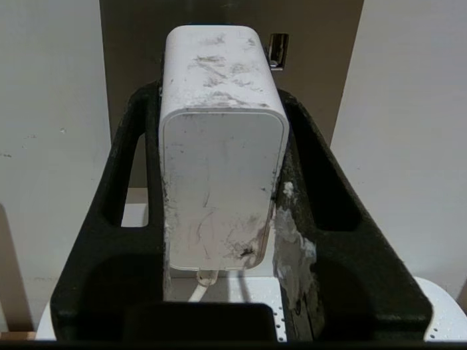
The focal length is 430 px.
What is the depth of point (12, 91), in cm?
16.8
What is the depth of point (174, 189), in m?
0.105
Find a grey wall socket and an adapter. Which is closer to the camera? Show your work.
Grey wall socket: at (328, 24), depth ≈ 14.8 cm
Adapter: at (223, 151), depth ≈ 9.9 cm
Comparison: 9.9 < 14.8
Closer: adapter
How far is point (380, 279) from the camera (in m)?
0.070
